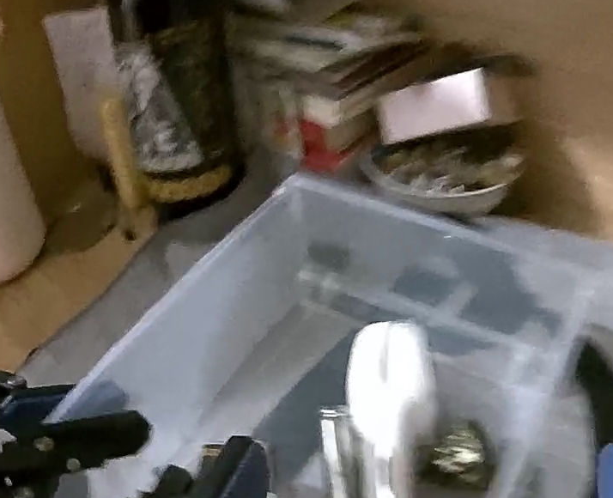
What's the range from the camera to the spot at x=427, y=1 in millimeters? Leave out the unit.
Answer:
366
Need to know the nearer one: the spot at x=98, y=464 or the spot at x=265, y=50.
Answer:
spot at x=98, y=464
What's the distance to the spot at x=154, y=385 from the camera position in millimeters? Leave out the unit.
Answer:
231
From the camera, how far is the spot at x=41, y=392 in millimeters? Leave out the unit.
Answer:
186
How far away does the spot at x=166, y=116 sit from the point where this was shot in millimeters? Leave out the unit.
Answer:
315
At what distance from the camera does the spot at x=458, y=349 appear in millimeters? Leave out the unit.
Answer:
270
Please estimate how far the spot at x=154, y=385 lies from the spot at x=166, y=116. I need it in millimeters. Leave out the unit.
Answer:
165
